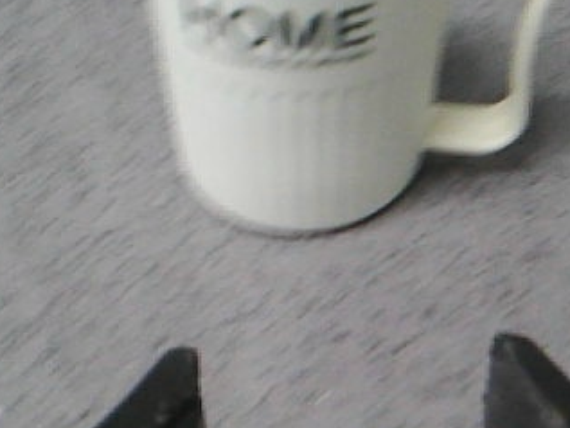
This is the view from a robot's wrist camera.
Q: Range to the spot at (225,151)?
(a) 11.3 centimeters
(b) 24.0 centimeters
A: (b)
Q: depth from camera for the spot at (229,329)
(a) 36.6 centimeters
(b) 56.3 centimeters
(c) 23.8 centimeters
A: (c)
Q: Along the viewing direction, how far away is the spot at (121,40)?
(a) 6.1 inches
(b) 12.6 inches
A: (b)
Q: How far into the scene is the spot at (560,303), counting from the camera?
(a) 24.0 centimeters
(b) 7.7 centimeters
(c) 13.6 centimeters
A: (a)
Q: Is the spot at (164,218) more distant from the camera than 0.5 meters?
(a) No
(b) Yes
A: (a)
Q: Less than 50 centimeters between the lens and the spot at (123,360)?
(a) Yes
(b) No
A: (a)
